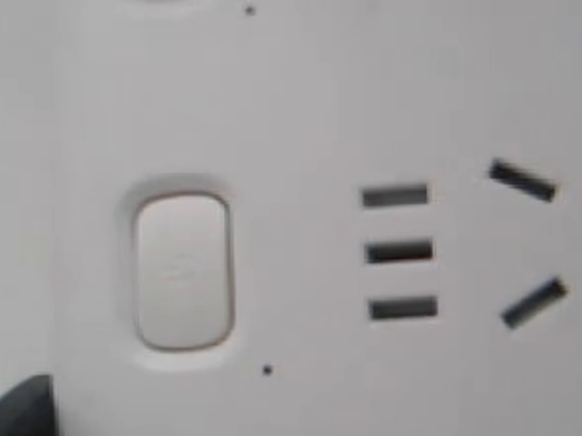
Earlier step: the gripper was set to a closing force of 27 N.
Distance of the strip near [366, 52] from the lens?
Approximately 106 mm.
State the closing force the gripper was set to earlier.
27 N
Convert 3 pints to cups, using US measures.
6 cups
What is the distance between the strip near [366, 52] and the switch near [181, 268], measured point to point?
Approximately 31 mm.
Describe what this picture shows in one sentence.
A blurry close-up of a pale surface with a white rounded rectangular button or switch, several dark slots to its right, and a couple of small dark dots.
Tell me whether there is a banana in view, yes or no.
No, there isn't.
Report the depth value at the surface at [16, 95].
Approximately 152 mm.
